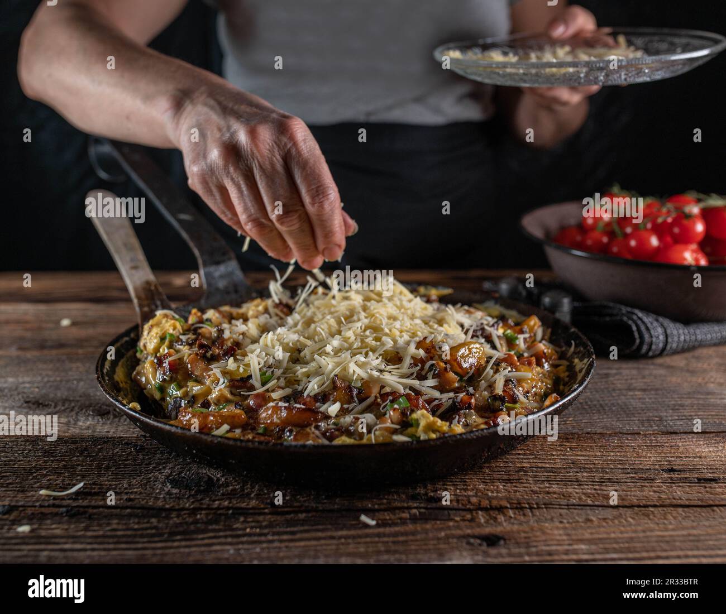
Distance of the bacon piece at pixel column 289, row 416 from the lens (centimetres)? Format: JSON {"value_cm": 52}
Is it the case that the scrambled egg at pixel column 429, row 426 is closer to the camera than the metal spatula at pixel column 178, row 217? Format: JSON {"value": true}
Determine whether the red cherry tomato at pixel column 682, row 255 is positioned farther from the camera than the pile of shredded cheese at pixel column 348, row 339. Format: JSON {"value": true}
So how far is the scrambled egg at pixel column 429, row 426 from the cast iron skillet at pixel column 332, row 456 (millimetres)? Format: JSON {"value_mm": 56}
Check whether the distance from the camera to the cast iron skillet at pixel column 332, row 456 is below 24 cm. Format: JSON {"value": false}
